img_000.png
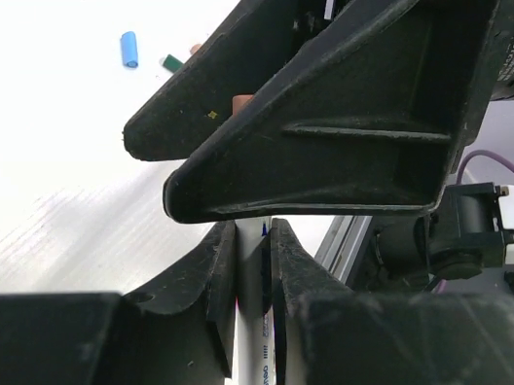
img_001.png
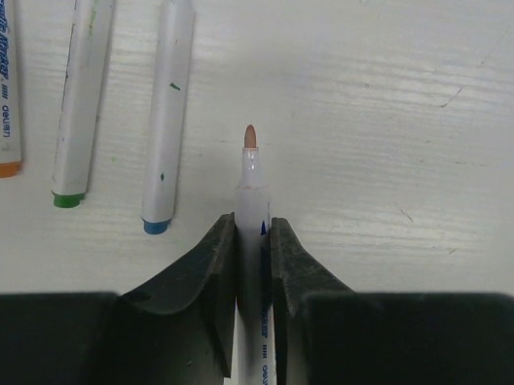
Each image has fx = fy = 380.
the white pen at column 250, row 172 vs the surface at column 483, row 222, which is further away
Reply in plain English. The surface at column 483, row 222, by depth.
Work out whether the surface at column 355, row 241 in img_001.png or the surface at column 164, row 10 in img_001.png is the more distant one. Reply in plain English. Probably the surface at column 355, row 241 in img_001.png.
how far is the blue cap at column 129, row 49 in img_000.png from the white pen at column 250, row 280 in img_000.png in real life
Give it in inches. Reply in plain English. approx 11.3 in
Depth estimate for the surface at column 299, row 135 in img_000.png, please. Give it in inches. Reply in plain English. Maybe 4.2 in.
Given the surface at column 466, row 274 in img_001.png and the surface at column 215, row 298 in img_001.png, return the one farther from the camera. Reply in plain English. The surface at column 466, row 274 in img_001.png is more distant.
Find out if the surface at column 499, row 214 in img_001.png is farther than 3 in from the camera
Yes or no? yes
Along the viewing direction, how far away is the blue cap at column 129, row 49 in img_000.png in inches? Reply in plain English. It's roughly 13.3 in from the lens.
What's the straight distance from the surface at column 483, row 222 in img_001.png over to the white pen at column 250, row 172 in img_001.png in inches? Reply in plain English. 4.7 in or so.
